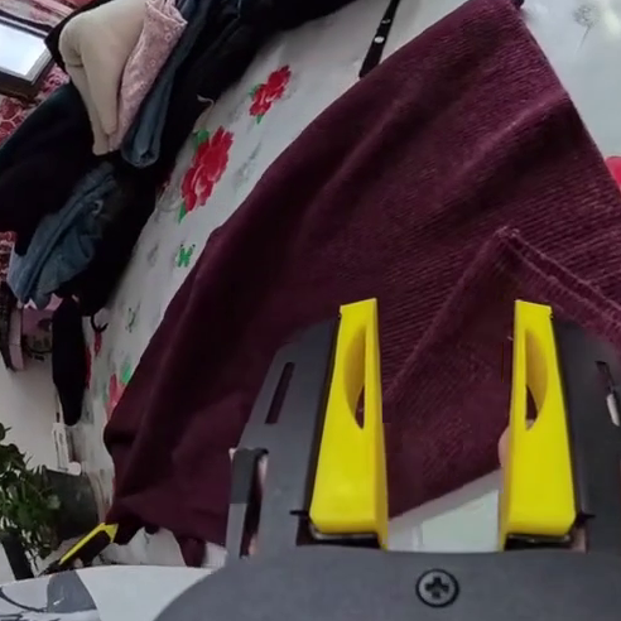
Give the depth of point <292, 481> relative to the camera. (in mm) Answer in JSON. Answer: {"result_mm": 71}
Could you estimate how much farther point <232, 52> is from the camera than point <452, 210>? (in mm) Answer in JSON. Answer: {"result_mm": 262}
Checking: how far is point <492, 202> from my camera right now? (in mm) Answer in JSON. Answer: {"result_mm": 190}
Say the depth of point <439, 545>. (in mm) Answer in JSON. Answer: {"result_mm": 193}
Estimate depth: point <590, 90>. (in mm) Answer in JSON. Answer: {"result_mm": 155}
